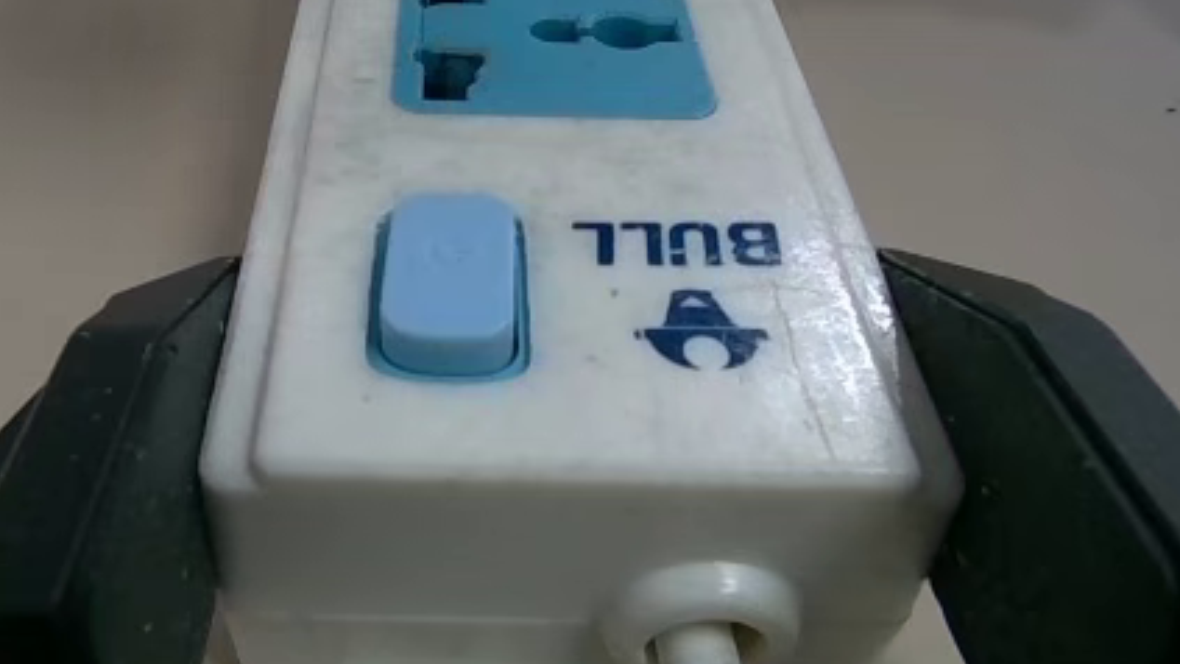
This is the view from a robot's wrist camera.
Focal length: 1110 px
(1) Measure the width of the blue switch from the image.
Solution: 12 millimetres.
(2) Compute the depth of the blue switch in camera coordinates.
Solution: 88 millimetres.
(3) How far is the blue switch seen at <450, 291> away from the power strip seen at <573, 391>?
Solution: 12 millimetres.
